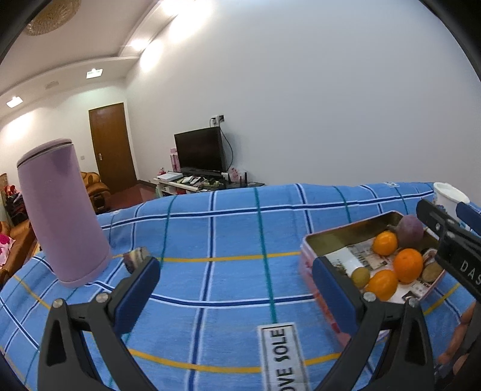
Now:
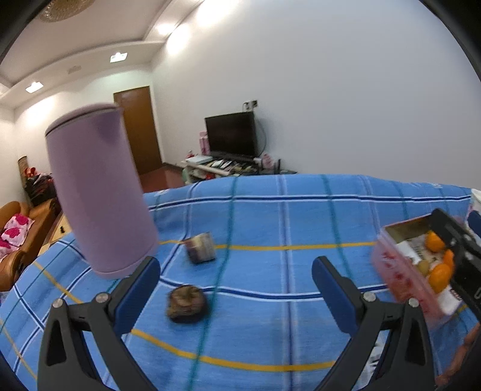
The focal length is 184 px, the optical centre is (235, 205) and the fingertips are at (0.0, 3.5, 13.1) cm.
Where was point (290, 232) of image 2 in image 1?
[215, 245]
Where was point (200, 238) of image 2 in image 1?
[135, 252]
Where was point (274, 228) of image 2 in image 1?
[202, 242]
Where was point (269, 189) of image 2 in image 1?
[202, 206]
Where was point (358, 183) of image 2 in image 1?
[292, 192]
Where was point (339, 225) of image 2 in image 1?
[265, 236]
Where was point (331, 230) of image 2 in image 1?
[258, 241]
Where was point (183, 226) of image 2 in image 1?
[131, 242]
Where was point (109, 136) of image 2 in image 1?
[63, 169]
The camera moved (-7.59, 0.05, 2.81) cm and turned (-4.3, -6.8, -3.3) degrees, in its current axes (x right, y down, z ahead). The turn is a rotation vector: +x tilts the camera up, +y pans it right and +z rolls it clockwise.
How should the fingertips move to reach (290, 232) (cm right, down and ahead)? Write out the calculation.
Match in image 1: (215, 245)
Lens distortion: small
With the camera's turn undone = (215, 245) rotated by (4.3, 6.8, 3.3) degrees = (235, 230)
Parallax in x = 235 - 290 = -55 px
Pixels from centre = 235 - 235 = 0 px
Depth = (focal length * move right - pixels from centre * move ahead) / parallax = (184 * (-7.59) - 0 * 2.81) / (-55) = (-1396.56 - 0) / (-55) = -1396.56 / (-55) = 25.4 cm
Right of the camera ~ 7.9 cm
Down from the camera ~ 3.8 cm
Offset = (right, down, depth) - fingertips = (7.9, 3.8, 25.4) - (0.0, 3.5, 13.1) = (7.9, 0.3, 12.3) cm
If I closed now, would that point be between the fingertips? no
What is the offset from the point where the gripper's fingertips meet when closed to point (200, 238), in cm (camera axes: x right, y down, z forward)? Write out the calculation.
Match in image 1: (135, 252)
Lens distortion: too large to triangulate
Depth ~ 22.7 cm
Right of the camera ~ -4.5 cm
Down from the camera ~ 4.1 cm
Offset = (right, down, depth) - fingertips = (-4.5, 4.1, 22.7) - (0.0, 3.5, 13.1) = (-4.5, 0.6, 9.6) cm
If I closed now, would that point be between the fingertips? no
